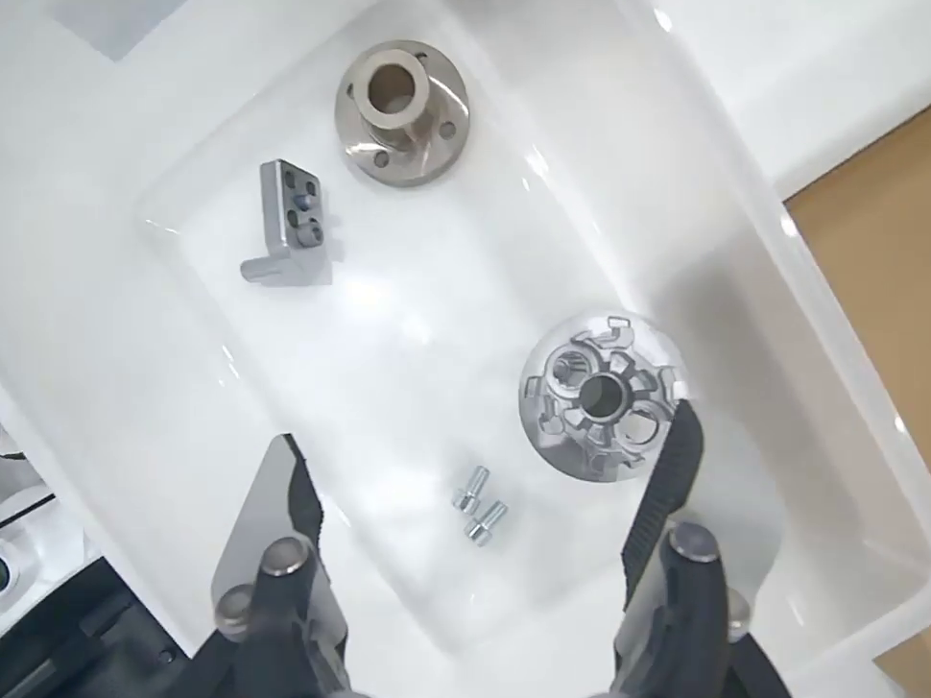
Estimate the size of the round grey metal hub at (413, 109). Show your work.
Physical size ≈ 5.8 cm
Edges: (339, 134), (466, 92)
Size in pixels = √((466 − 339)² + (134 − 92)²) = 134 px
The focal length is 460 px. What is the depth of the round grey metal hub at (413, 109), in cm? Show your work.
Depth = focal length × physical size / size in pixels = 460 × 5.8 / 134 = 19.9 cm
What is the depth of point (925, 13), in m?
0.18
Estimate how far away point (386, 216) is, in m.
0.21
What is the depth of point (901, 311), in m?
0.20
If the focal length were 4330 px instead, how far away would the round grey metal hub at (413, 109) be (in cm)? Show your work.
Depth = focal length × physical size / size in pixels = 4330 × 5.8 / 134 = 187.4 cm
